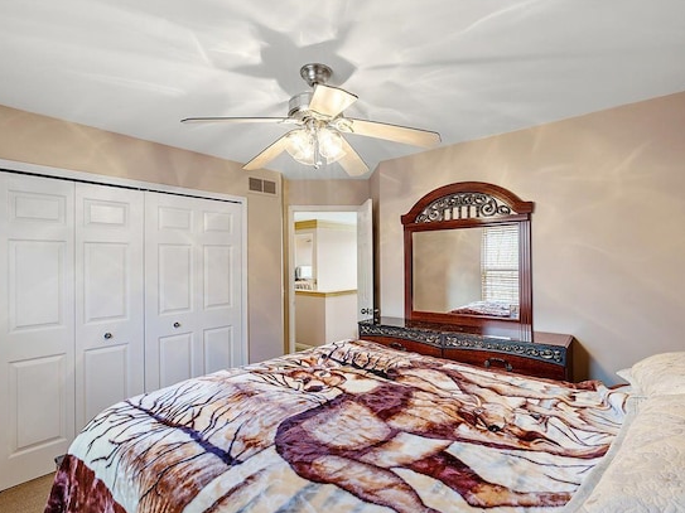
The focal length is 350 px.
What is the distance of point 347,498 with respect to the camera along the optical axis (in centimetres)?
83

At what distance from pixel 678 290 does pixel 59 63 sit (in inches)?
148

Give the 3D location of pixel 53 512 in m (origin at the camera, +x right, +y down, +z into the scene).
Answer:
(-1.14, 1.01, 1.40)

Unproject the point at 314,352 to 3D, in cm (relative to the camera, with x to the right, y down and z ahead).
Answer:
(-16, 58, 210)

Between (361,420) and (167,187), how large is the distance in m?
2.69

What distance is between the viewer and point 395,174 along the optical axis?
3.52 meters

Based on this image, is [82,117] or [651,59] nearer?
[651,59]

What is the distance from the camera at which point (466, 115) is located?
2498 mm

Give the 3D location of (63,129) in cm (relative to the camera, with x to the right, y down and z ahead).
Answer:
(-198, -90, 254)

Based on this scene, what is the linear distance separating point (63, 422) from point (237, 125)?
2455mm

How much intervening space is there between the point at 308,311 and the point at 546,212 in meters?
3.76

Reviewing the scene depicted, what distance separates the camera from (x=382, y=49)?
170 cm

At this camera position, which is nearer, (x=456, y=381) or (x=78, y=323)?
(x=456, y=381)

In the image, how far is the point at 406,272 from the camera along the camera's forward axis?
340 cm

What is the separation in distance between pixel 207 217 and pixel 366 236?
5.10 feet

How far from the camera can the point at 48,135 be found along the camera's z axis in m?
2.48

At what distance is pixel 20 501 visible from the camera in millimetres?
2146

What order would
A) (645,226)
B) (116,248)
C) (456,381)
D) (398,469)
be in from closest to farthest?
(398,469) < (456,381) < (645,226) < (116,248)

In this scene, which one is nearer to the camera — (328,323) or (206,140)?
(206,140)

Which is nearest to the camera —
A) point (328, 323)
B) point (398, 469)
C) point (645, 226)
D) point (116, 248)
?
point (398, 469)

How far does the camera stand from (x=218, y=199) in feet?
11.1

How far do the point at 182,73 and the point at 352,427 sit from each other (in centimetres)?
196

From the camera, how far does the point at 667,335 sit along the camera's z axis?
85.1 inches
